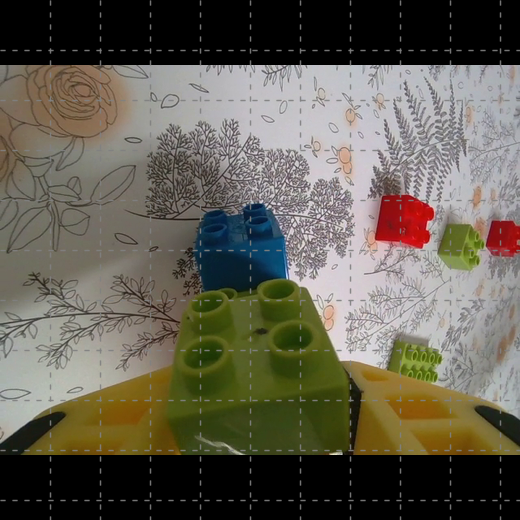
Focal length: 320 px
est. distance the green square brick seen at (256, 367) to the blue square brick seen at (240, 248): 5.2 centimetres
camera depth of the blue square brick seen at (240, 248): 11.0 centimetres
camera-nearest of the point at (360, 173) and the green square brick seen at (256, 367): The green square brick seen at (256, 367)
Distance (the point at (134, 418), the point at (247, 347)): 3.0 centimetres
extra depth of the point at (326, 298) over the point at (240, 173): 4.7 centimetres
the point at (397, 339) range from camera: 25.5 centimetres
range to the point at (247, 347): 7.1 centimetres
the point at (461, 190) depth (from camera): 29.6 centimetres
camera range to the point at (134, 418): 7.1 centimetres
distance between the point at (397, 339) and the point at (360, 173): 13.8 centimetres
